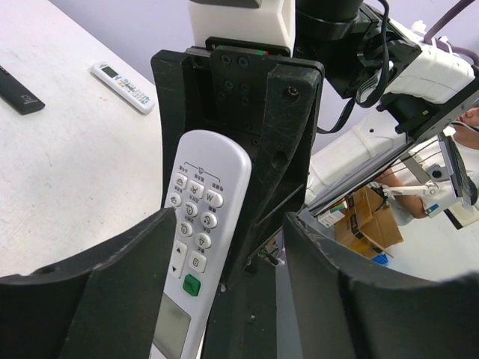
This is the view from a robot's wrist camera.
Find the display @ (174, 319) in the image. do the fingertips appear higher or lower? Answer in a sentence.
The fingertips are higher in the image.
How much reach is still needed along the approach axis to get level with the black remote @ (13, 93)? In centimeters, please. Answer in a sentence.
The approach depth from the fingertips to the black remote @ (13, 93) is about 26.9 centimeters.
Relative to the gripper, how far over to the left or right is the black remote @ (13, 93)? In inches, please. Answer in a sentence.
The lateral offset of the black remote @ (13, 93) from the gripper fingertips is 12.3 inches to the left.
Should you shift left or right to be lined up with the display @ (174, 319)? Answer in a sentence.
In the photo, the display @ (174, 319) is found to the left of the gripper.
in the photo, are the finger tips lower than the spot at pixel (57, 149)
Yes.
